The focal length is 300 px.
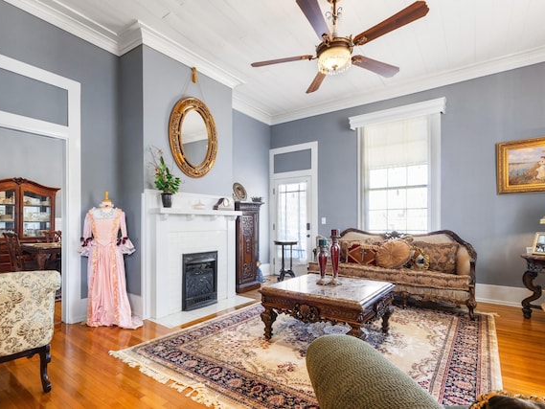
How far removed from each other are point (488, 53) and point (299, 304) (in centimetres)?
408

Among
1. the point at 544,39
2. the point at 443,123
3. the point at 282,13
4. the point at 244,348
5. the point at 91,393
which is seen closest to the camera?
the point at 91,393

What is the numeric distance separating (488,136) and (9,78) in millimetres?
5690

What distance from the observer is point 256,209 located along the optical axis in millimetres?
5255

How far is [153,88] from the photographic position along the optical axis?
3.60 meters

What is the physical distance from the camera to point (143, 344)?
8.88 ft

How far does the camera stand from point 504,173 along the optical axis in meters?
4.15

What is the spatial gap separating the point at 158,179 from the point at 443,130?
13.4ft

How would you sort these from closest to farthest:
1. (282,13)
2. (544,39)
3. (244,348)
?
(244,348) → (282,13) → (544,39)

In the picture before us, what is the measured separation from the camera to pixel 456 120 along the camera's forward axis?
14.8 ft

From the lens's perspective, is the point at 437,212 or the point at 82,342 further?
the point at 437,212

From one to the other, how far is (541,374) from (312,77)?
4.15m

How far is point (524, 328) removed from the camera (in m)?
3.24

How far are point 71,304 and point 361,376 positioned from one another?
139 inches

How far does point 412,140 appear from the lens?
15.9 feet

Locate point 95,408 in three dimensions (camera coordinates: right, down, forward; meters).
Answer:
(-1.06, 1.22, 1.79)

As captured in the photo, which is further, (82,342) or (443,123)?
(443,123)

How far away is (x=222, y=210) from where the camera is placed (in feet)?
14.5

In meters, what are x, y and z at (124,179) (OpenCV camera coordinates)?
(-1.82, -0.31, 3.68)

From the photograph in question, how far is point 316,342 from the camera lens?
1.09 m

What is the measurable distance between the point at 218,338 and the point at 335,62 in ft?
8.87

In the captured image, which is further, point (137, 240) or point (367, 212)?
point (367, 212)

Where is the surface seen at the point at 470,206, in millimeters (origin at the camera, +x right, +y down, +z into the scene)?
(2773, 27, 4380)
